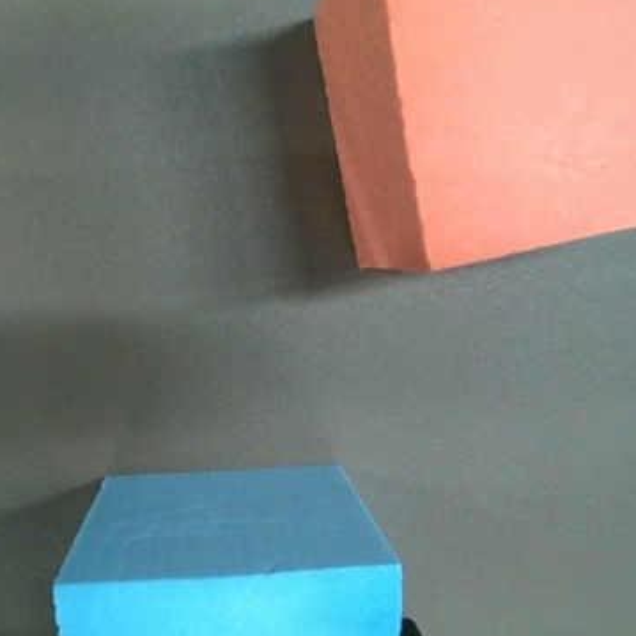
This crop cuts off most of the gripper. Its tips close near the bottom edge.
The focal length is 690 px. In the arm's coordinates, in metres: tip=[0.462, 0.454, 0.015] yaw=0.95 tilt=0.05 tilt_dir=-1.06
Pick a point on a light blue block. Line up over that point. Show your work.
Light blue block: pixel (227, 601)
Where the gripper would land: (176, 633)
Gap right in the picture ≈ 0.012 m
Gap up in the picture ≈ 0.027 m
Picture right, in the arm's axes = (cos(yaw), sin(yaw)) = (cos(0.95), sin(0.95)) = (0.582, 0.813)
Picture up, in the arm's axes = (-sin(yaw), cos(yaw)) = (-0.813, 0.582)
Move = gap right × picture right + gap up × picture up = 0.012 × (0.582, 0.813) + 0.027 × (-0.813, 0.582) = (-0.015, 0.025) m
New position = tip + move = (0.462, 0.454) + (-0.015, 0.025) = (0.447, 0.479) m
Length of the move = √((-0.015)² + 0.025²) = 0.029 m
Already lined up (within 0.02 m)? 0.029 ≥ 0.02, so no
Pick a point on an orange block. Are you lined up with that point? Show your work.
Orange block: pixel (527, 101)
Where the gripper would land: (176, 633)
Gap right in the picture ≈ 0.059 m
Gap up in the picture ≈ 0.111 m
Picture right, in the arm's axes = (cos(yaw), sin(yaw)) = (cos(0.95), sin(0.95)) = (0.582, 0.813)
Picture up, in the arm's axes = (-sin(yaw), cos(yaw)) = (-0.813, 0.582)
Move = gap right × picture right + gap up × picture up = 0.059 × (0.582, 0.813) + 0.111 × (-0.813, 0.582) = (-0.056, 0.113) m
New position = tip + move = (0.462, 0.454) + (-0.056, 0.113) = (0.406, 0.567) m
Length of the move = √((-0.056)² + 0.113²) = 0.126 m
Lined up (within 0.02 m)? 0.126 ≥ 0.02, so no
